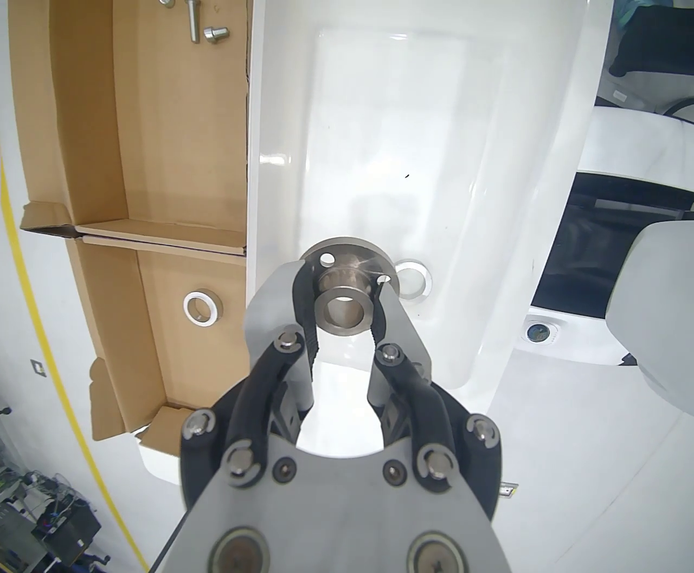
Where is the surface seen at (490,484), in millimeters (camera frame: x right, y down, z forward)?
(38, 49, 62)

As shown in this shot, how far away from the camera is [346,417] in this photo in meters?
0.375

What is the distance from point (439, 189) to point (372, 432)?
336mm

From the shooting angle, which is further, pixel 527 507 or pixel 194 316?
pixel 527 507

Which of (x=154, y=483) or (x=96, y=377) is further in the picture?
(x=154, y=483)

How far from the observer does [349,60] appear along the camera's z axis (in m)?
0.229

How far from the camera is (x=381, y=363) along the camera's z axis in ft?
0.284

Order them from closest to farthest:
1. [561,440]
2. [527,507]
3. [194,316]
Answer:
1. [194,316]
2. [561,440]
3. [527,507]

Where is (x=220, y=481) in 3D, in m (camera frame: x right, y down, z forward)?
(-0.026, 0.042, 0.056)

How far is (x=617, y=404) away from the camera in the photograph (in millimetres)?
974

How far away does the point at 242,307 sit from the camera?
1.112 ft

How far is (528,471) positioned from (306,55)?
173.5 centimetres

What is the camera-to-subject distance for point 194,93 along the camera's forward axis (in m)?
0.263

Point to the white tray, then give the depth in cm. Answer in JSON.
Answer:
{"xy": [406, 108], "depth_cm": 23.5}

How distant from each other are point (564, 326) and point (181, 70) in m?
0.843

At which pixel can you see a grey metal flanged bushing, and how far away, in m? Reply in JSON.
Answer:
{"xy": [347, 271], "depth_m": 0.123}

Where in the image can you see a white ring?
(200,308)

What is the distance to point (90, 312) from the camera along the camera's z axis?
31.3cm

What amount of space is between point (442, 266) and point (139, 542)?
412.7 cm

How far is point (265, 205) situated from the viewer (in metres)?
0.210
